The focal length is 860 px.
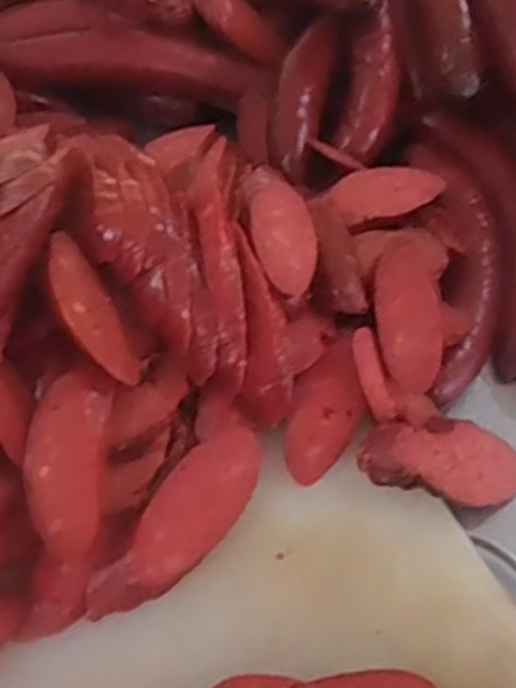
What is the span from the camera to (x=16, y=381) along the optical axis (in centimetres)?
45.1

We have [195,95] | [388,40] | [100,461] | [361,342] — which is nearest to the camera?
[100,461]

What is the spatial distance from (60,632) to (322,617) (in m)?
0.126

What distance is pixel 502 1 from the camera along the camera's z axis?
57.6 centimetres

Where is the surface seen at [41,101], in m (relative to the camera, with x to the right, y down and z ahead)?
(-0.158, -0.178, 0.640)

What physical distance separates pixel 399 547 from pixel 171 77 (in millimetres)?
394

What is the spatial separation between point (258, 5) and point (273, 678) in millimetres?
510

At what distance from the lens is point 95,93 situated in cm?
67.1

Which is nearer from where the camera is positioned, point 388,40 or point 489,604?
point 489,604

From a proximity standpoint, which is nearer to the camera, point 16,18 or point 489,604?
point 489,604

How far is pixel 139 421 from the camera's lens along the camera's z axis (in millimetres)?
449

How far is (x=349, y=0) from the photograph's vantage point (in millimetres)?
569

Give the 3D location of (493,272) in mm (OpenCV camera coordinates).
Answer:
(150, -46, 543)

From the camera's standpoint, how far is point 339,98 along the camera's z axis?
0.605 metres

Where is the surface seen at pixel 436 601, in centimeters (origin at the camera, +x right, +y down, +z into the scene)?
(8.8, 12.7, 42.6)

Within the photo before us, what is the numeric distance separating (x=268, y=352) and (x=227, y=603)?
5.02 inches

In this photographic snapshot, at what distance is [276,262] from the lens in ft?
1.515

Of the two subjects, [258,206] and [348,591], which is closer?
[348,591]

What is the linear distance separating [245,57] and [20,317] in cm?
30.0

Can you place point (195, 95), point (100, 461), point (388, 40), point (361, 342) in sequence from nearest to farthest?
1. point (100, 461)
2. point (361, 342)
3. point (388, 40)
4. point (195, 95)

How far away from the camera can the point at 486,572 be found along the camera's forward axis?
1.437 ft

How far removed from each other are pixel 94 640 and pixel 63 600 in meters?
0.024

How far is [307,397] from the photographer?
0.476m
